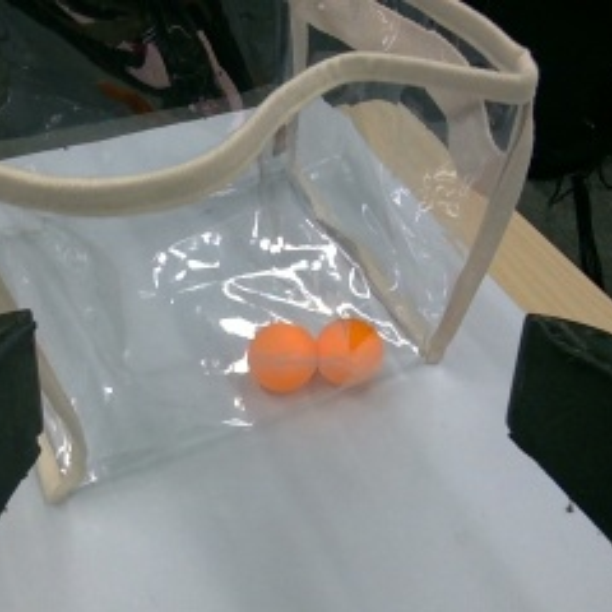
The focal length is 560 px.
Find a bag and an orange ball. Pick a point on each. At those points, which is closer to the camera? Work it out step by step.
Bag: at (179, 172), depth ≈ 13.1 cm
Orange ball: at (284, 345), depth ≈ 31.9 cm
Compare the depths: 13.1 < 31.9
Answer: bag
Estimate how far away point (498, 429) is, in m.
0.329
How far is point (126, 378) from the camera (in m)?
0.331
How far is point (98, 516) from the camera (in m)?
0.282
